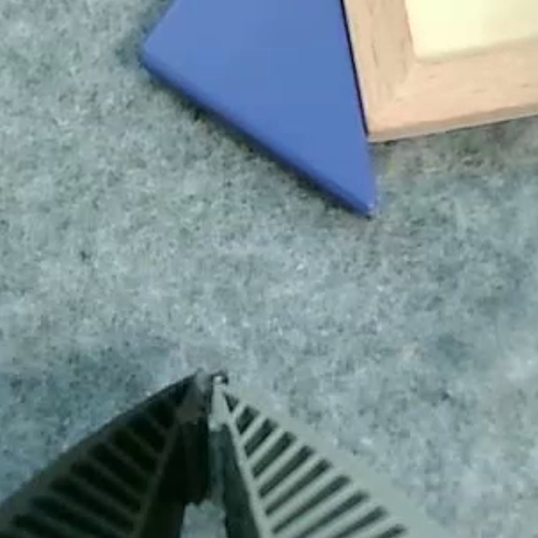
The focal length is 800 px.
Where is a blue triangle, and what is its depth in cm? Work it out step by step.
Location: (251, 39)
Opposite edges: (145, 64), (346, 27)
Span in the image = √((346 − 145)² + (64 − 27)²) = 204 px
Real span ≈ 3.3 cm
Distance from the camera = focal length × real span / span in the image = 800 × 3.3 / 204 = 12.9 cm
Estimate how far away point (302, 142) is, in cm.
12.6
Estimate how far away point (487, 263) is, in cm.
13.1
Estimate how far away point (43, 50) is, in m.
0.140
